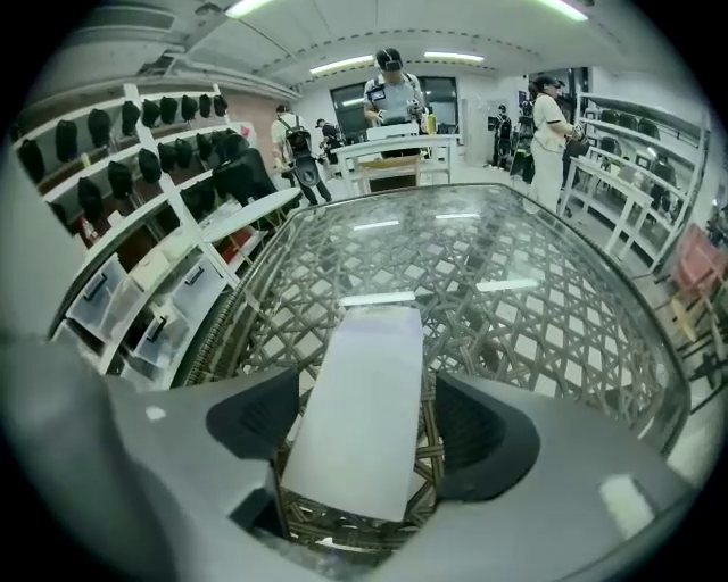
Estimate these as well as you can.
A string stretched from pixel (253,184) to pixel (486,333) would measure 170.0 cm.
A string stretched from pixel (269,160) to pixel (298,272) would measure 367.2 cm.
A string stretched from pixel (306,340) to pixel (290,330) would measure 2.1 cm.
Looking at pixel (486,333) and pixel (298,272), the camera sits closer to pixel (486,333).
